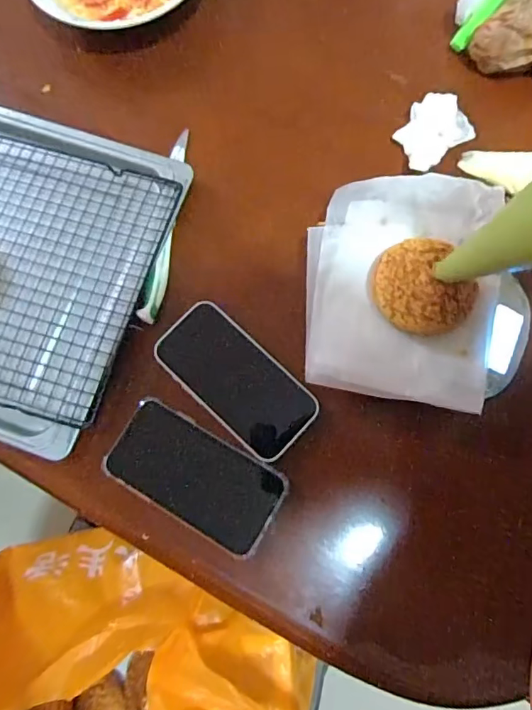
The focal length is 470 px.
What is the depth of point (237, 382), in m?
0.420
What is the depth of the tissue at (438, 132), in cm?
47.9
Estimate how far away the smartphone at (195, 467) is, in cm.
40.6
